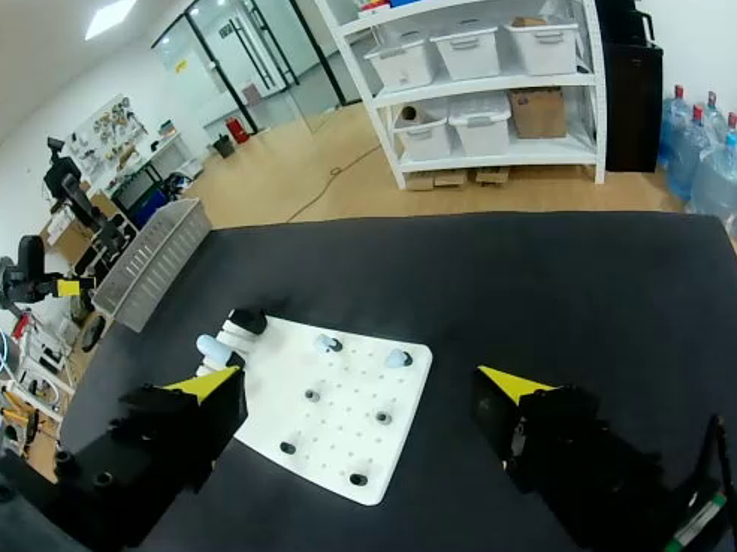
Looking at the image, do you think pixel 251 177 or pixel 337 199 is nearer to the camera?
pixel 337 199

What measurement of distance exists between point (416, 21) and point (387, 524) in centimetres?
201.0

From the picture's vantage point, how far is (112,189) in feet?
9.32

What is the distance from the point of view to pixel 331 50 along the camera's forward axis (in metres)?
2.84

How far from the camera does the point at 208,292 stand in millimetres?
513

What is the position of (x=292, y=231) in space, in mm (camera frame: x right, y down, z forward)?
(-131, -76, 529)

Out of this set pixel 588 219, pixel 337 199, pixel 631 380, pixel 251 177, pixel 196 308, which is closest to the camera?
pixel 631 380

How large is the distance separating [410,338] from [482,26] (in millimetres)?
1472

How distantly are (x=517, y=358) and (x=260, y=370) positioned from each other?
28.0 cm

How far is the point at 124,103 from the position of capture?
2.92 m

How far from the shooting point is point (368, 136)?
8.243 feet

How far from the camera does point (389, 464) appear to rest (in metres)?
0.23

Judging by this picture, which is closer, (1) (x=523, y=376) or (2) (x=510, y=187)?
(1) (x=523, y=376)

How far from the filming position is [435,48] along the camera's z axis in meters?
1.23

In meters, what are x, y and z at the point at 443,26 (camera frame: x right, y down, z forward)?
(0.410, -1.366, 1.300)

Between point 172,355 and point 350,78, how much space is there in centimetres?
356.6

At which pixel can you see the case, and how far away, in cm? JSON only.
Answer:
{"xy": [219, 347], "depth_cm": 33.6}

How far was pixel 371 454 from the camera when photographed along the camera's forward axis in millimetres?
245
